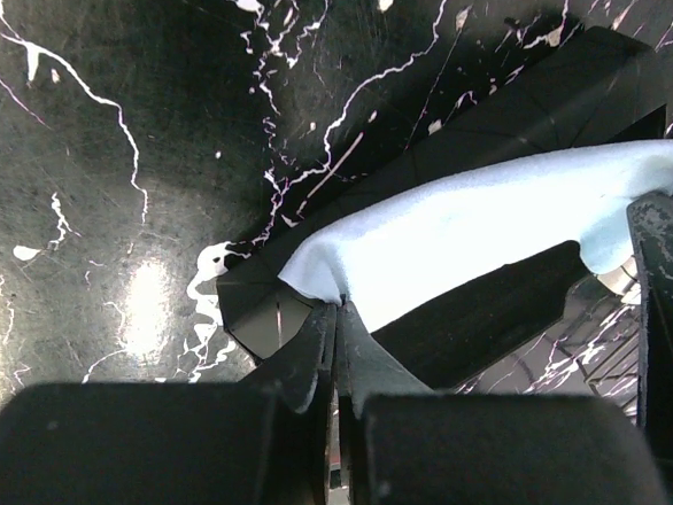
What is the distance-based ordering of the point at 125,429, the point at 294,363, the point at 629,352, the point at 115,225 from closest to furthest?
the point at 125,429, the point at 294,363, the point at 115,225, the point at 629,352

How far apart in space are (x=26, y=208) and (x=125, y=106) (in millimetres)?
41

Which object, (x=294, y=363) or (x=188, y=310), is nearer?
(x=294, y=363)

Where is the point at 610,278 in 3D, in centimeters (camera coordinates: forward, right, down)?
(23.9, 14.8, 1.4)

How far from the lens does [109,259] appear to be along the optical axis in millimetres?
144

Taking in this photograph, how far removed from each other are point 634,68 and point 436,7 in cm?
6.4

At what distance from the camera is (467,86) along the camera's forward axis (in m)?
0.149

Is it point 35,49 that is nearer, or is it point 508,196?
point 35,49

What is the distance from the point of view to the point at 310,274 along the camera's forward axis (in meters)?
0.137

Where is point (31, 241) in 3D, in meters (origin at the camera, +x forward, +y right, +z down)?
(0.130, -0.089, -0.003)

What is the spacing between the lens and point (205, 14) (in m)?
0.108

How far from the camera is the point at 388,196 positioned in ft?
0.487

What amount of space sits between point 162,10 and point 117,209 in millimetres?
58

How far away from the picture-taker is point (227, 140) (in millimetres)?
131

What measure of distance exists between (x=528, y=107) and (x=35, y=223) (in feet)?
0.502

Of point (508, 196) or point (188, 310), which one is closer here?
point (508, 196)

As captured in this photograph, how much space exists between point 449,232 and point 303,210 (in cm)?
5.1

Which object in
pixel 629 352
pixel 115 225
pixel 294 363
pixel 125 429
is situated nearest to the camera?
pixel 125 429

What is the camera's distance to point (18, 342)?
0.152 m

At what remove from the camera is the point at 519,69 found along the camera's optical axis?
0.152 m

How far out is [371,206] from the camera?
138 millimetres

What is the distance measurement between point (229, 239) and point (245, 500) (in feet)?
0.430

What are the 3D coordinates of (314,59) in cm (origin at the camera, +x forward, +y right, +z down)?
(12.5, -0.6, -5.4)
